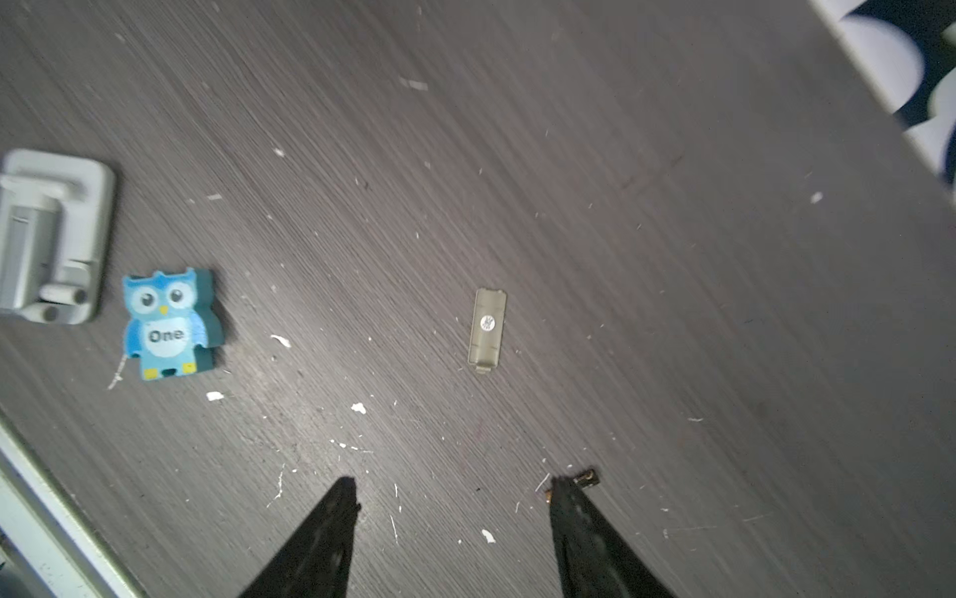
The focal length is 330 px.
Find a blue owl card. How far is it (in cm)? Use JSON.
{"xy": [174, 331], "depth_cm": 23.2}
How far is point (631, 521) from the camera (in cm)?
27.0
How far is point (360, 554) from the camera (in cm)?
25.3
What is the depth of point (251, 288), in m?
0.254
